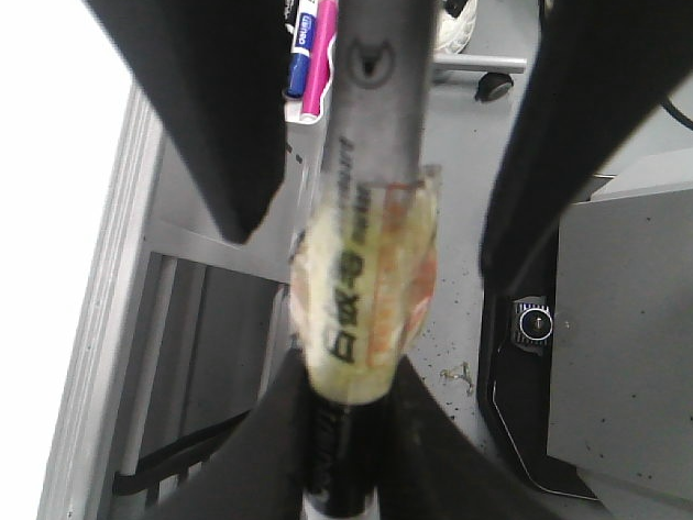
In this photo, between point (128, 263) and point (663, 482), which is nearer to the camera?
point (128, 263)

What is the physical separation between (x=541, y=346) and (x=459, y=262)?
0.840ft

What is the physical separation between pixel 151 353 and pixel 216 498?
12.27 inches

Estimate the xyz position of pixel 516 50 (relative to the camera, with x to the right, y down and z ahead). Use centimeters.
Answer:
(33.8, -41.9, 107.1)

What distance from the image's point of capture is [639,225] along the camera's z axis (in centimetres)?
61.5

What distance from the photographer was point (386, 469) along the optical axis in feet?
0.307

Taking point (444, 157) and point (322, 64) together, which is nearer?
point (322, 64)

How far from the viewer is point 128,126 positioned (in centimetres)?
24.5

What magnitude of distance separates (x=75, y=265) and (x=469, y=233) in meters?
0.876

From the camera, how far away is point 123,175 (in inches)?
9.63

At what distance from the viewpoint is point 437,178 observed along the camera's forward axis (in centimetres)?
9.5

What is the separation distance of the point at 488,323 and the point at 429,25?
3.074 ft

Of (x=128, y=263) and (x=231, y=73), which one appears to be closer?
(x=231, y=73)

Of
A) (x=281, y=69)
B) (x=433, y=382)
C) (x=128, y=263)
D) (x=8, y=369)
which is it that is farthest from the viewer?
(x=433, y=382)

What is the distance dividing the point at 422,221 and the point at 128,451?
329 millimetres

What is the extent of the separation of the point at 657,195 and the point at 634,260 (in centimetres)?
7.7

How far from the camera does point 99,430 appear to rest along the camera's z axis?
0.783 ft

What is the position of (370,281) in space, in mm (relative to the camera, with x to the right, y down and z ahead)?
(4, 3, 86)

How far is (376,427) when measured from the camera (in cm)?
9.5

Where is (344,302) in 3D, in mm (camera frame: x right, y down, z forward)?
(0, 7, 87)

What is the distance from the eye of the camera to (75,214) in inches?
9.18

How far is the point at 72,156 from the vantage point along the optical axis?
9.11 inches

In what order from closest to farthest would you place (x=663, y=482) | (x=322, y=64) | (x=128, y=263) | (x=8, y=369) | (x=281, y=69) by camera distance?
(x=281, y=69) < (x=8, y=369) < (x=128, y=263) < (x=322, y=64) < (x=663, y=482)
